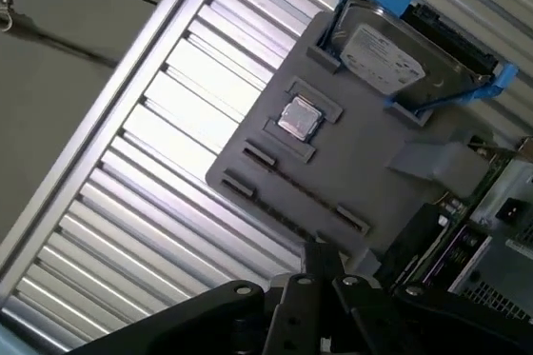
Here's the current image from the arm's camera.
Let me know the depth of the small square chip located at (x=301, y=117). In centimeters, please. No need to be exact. around 36 centimeters
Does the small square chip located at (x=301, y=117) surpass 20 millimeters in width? yes
